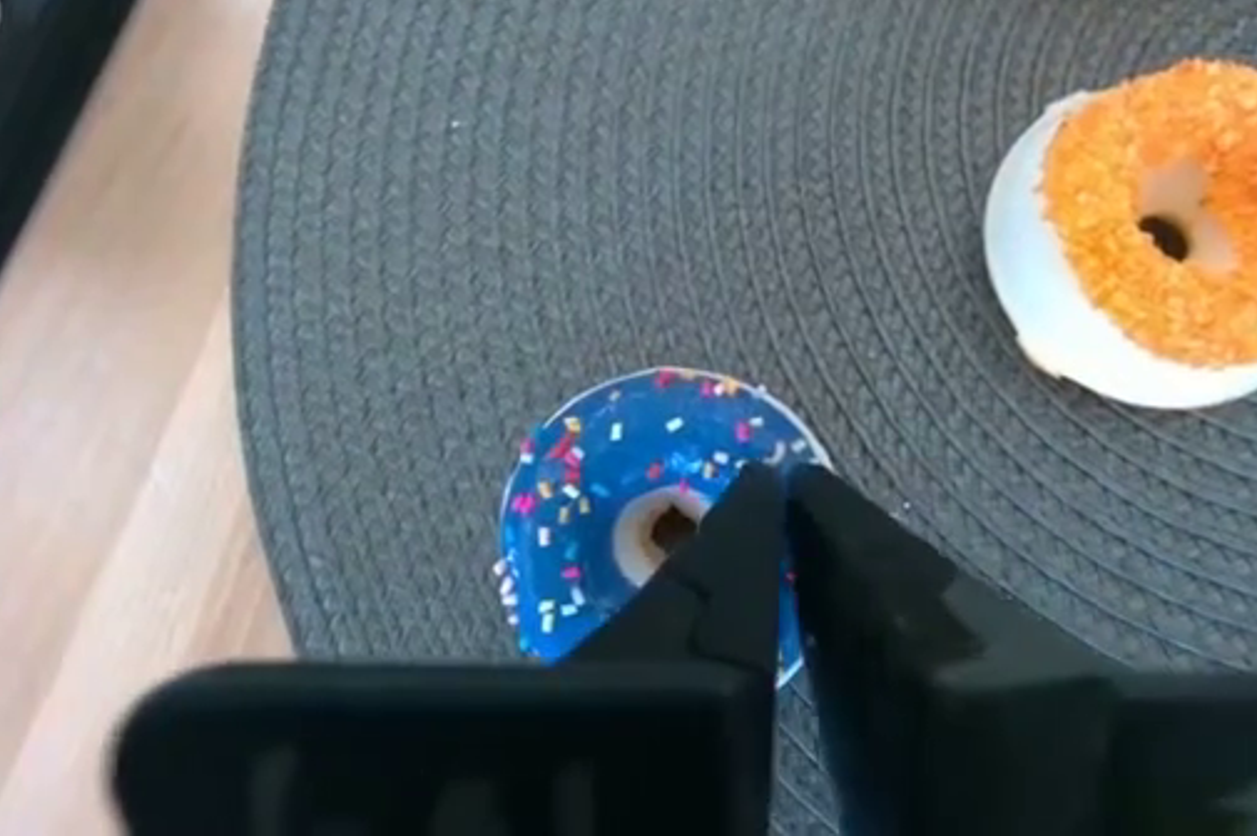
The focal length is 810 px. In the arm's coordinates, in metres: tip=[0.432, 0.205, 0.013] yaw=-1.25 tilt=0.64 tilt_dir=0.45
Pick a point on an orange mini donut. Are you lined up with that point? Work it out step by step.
Orange mini donut: pixel (1186, 225)
Where the gripper would land if lowered straight down: (777, 538)
Gap right in the image: about 0.055 m
Gap up in the image: about 0.038 m
Image right, in the arm's axes = (cos(yaw), sin(yaw)) = (cos(-1.25), sin(-1.25)) = (0.315, -0.949)
Image up, in the arm's axes = (-sin(yaw), cos(yaw)) = (0.949, 0.315)
Move = gap right * image right + gap up * image up = 0.055 * (0.315, -0.949) + 0.038 * (0.949, 0.315) = (0.053, -0.040) m
Goal = tip + move = (0.432, 0.205) + (0.053, -0.040) = (0.485, 0.165) m
Distance to move = sqrt(0.053^2 + (-0.040)^2) = 0.066 m
Lined up (within 0.02 m)? 0.066 >= 0.02, so no
